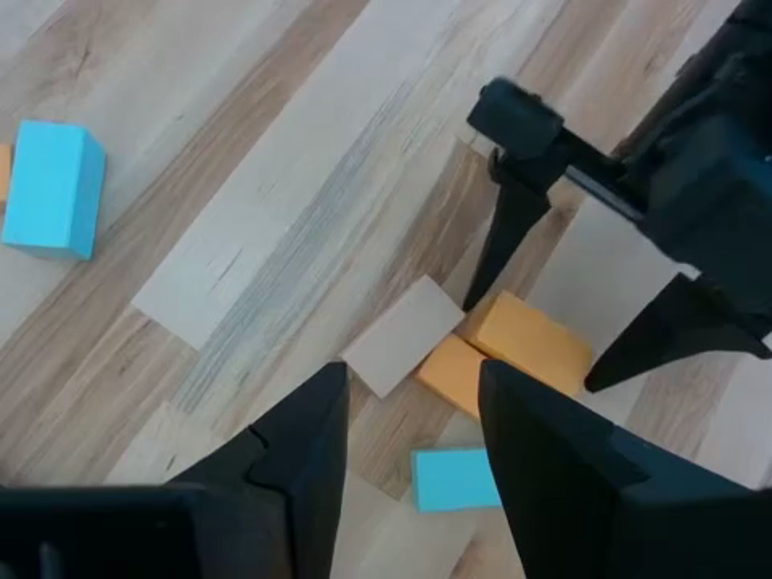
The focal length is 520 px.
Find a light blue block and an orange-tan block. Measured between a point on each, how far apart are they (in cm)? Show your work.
Light blue block: pixel (58, 171), depth ~ 24.5 cm
Orange-tan block: pixel (512, 332), depth ~ 27.3 cm
Difference across the image ~ 23.5 cm
Depth difference = 27.3 - 24.5 = 2.8 cm
Distance = sqrt(difference across the image**2 + depth difference**2) = sqrt(23.5**2 + 2.8**2) = 23.7 cm
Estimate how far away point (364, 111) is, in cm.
30.4
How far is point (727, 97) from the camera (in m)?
0.186
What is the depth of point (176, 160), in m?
0.284
